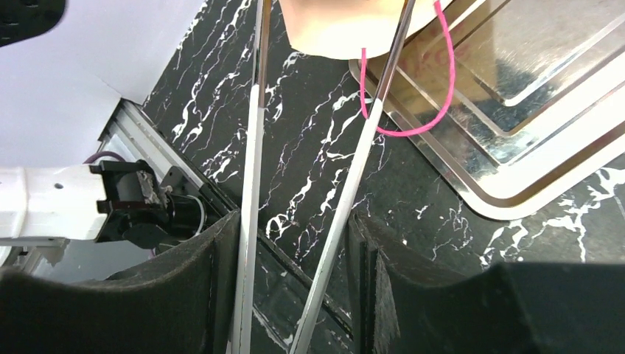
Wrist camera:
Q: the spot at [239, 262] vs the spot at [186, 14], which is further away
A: spot at [186, 14]
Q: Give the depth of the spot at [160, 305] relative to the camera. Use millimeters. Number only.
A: 66
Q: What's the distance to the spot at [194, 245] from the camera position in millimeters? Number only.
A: 99
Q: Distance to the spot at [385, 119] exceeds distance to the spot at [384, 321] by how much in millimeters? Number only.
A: 265
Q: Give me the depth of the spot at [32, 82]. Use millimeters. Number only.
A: 490
